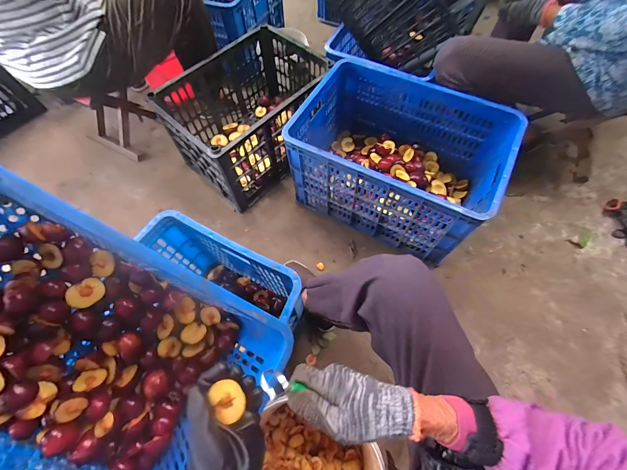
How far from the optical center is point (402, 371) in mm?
417

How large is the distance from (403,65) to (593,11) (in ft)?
1.571

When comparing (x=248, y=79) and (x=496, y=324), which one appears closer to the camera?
(x=496, y=324)

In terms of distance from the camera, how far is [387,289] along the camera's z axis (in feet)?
1.385

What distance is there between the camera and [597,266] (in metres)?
0.849

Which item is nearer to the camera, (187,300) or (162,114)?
(187,300)

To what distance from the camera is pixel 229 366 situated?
34.4 cm

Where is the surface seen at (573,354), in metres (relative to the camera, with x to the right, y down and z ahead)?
(0.692, 0.319, 0.769)

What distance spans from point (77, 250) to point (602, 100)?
1.281 metres

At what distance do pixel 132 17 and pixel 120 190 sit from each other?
21.89 inches

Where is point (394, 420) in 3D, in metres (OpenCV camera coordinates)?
(0.079, 0.181, 0.281)

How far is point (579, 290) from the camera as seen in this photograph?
2.741 feet

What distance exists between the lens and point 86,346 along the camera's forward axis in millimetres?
562

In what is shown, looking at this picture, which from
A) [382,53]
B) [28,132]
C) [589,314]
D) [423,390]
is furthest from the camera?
[28,132]

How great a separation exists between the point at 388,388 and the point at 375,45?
43.02 inches

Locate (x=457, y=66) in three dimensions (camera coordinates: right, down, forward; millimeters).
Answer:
(387, -453, 776)

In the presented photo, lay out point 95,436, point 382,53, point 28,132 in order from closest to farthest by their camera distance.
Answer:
point 95,436
point 382,53
point 28,132

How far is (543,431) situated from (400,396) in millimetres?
141

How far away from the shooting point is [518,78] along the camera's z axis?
2.955 feet

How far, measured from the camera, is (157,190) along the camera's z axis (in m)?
1.068

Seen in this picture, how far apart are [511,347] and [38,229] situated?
3.593ft

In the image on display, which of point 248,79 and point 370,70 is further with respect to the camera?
point 248,79

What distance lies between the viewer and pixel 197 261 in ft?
2.718
